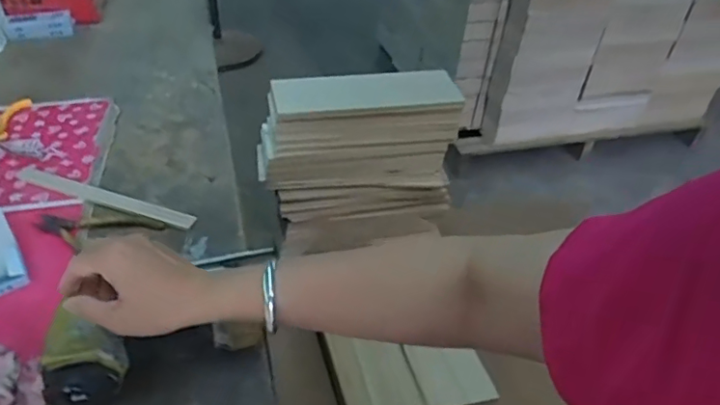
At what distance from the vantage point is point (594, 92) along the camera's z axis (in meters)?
1.868

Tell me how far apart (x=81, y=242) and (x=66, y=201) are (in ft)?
0.329

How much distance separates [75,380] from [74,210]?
1.050 ft

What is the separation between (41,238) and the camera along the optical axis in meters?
0.653

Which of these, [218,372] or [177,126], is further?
[177,126]

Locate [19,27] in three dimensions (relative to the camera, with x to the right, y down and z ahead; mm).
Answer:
(-680, -347, 1103)

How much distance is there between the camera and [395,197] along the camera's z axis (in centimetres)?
91.5

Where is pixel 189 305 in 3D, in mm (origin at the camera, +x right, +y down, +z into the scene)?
(-135, 82, 429)

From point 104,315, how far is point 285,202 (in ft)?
1.541

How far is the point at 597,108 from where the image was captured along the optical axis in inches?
75.29

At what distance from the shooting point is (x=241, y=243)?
2.195 ft

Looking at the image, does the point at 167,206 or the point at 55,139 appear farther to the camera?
the point at 55,139

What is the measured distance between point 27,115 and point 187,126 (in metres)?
0.264

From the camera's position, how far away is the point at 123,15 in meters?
1.240

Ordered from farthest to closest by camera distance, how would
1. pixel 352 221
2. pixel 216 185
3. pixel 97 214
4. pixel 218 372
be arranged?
1. pixel 352 221
2. pixel 216 185
3. pixel 97 214
4. pixel 218 372

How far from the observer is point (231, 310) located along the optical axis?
0.432 meters

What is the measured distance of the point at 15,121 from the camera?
0.865 metres

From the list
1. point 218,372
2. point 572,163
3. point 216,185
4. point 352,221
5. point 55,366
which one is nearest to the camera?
point 55,366

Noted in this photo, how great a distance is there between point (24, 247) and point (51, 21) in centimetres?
66.6

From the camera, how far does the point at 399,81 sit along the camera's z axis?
84.8 cm

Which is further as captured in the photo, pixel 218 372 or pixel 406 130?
pixel 406 130

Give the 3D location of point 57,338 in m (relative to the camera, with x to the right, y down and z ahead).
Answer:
(-0.266, 0.120, 0.468)

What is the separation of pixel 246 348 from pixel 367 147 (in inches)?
16.45
